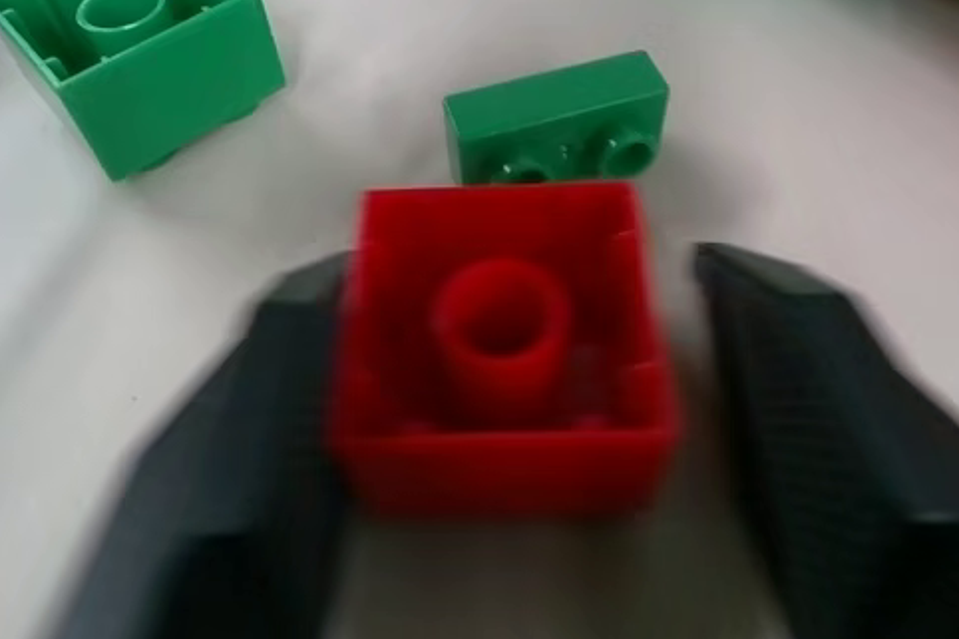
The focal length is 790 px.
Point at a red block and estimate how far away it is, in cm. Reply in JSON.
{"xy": [504, 389], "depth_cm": 8.5}
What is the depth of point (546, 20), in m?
0.15
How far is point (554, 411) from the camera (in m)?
0.09
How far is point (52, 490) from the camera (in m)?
0.10
